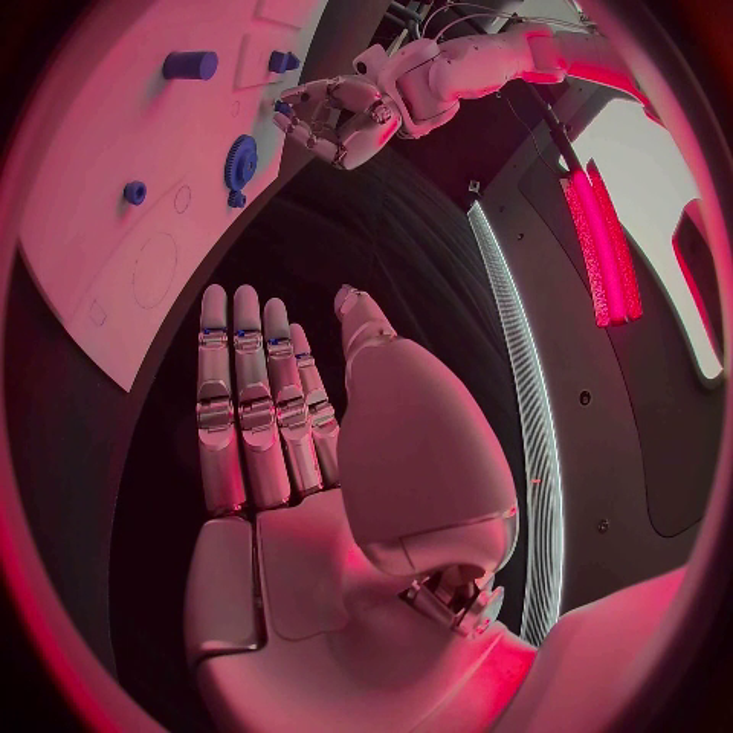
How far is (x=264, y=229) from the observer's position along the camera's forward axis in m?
0.366

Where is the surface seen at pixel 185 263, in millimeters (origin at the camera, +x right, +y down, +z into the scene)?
(-205, -96, 176)

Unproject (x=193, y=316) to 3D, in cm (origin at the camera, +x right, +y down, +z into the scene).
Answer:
(-24.4, -5.8, 23.7)

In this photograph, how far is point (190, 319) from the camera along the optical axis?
23.3 centimetres

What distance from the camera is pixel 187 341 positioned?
0.226 metres

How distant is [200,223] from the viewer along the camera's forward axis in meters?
0.175

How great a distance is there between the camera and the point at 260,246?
0.350 m

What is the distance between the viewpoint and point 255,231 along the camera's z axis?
0.348 metres

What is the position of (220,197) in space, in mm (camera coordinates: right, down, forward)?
(-177, -171, 190)

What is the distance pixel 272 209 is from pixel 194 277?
0.252 metres

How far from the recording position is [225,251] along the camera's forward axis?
0.933 feet

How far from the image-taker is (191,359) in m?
0.228

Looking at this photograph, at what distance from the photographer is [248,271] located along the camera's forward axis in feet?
1.052
